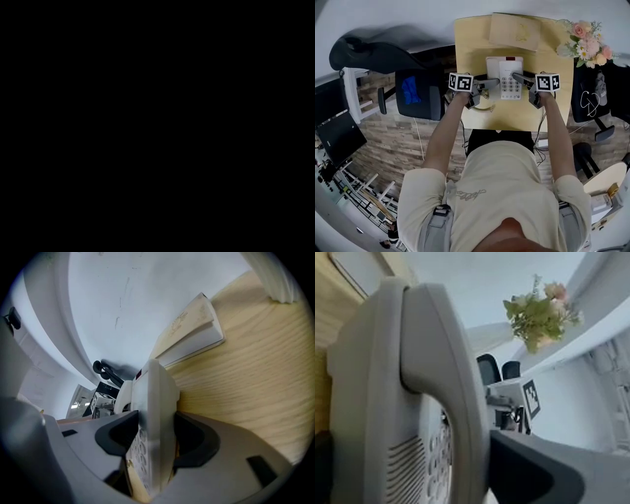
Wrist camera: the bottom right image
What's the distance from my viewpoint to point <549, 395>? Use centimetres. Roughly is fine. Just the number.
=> 334
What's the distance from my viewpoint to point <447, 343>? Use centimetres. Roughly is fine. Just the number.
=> 7
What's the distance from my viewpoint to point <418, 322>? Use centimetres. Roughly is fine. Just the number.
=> 7
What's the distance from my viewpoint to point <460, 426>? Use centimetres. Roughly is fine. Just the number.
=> 7
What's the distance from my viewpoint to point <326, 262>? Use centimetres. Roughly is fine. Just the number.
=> 11
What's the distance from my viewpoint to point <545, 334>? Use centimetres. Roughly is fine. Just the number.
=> 40
